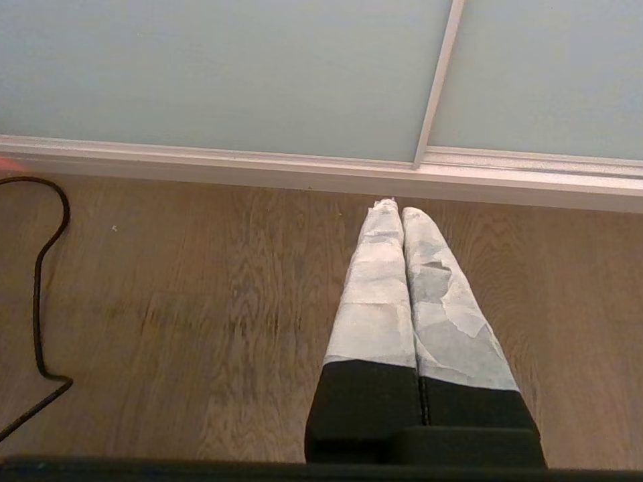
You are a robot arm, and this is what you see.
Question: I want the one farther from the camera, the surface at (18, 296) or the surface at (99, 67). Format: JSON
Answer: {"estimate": "surface at (18, 296)"}

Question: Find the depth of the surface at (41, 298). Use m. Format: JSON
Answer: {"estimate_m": 0.766}

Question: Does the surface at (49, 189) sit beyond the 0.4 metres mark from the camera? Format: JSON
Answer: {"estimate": true}

